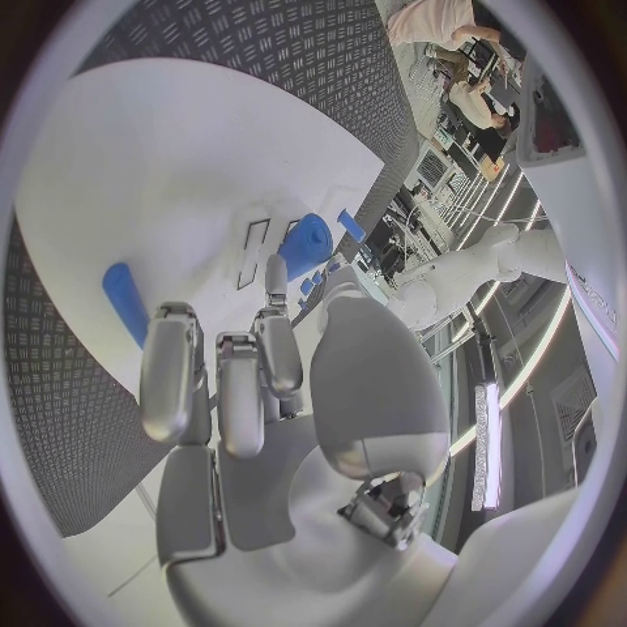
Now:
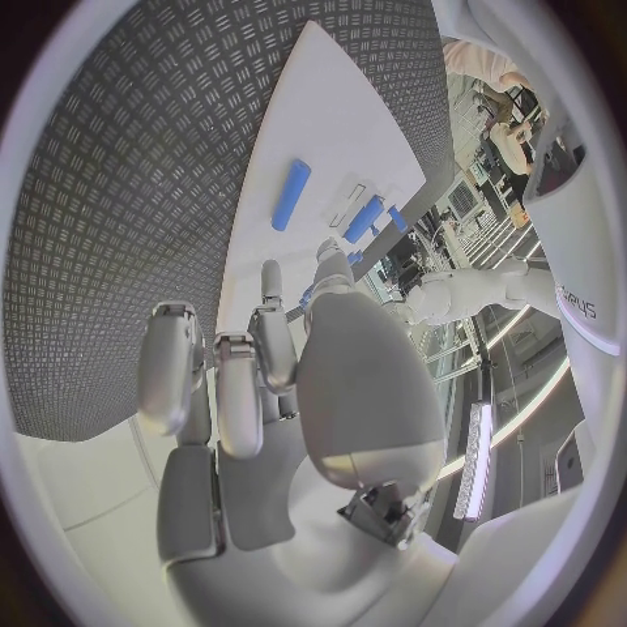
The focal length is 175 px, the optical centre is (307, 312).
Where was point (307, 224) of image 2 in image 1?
[207, 300]
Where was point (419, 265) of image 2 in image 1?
[399, 246]
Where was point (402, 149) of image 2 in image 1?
[329, 134]
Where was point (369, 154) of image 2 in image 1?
[259, 169]
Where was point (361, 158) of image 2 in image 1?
[245, 183]
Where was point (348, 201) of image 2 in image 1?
[250, 252]
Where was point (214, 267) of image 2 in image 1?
[120, 392]
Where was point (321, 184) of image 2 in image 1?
[193, 256]
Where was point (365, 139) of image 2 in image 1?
[234, 152]
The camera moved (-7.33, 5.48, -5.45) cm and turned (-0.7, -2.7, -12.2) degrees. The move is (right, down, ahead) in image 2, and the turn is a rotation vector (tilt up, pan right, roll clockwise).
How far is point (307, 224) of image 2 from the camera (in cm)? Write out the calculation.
Match in image 1: (207, 300)
Lens distortion: too large to triangulate
Depth by eye ≈ 19.0 cm
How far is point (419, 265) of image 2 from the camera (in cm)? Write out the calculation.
Match in image 1: (399, 246)
Lens distortion: too large to triangulate
Depth by eye ≈ 155.5 cm
